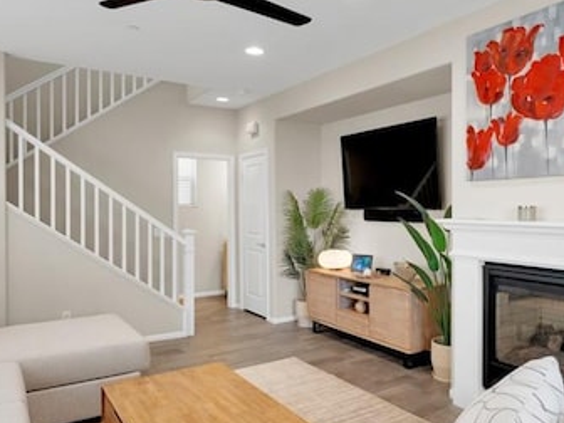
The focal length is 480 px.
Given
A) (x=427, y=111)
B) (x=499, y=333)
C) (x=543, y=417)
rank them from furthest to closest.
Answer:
(x=427, y=111)
(x=499, y=333)
(x=543, y=417)

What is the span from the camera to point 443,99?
4.15 meters

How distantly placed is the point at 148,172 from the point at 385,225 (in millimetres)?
3181

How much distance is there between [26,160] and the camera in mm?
5668

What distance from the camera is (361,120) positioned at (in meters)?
5.11

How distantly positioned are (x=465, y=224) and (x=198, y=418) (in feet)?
6.19

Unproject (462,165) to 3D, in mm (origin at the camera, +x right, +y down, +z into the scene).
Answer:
(1229, -312, 3131)

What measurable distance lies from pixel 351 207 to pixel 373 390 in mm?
2162

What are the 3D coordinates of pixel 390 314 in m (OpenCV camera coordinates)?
(0.94, 0.88, 4.02)

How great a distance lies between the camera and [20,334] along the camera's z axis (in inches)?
139

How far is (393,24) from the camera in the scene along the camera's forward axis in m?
3.31

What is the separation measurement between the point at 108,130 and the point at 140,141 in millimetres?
382

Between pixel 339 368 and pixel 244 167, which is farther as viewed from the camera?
pixel 244 167

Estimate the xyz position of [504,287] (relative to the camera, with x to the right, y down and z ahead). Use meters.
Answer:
(1.38, 0.47, 2.84)

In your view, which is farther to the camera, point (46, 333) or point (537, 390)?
point (46, 333)

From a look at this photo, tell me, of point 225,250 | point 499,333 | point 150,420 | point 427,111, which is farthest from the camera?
point 225,250

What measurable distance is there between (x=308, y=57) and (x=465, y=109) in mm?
1616

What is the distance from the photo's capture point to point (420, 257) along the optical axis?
14.7 feet

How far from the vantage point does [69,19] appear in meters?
3.50

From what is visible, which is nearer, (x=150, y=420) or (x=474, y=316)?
(x=150, y=420)

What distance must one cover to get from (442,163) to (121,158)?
3969 millimetres

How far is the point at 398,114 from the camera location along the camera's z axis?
15.2ft

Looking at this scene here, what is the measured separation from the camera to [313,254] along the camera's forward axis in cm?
544
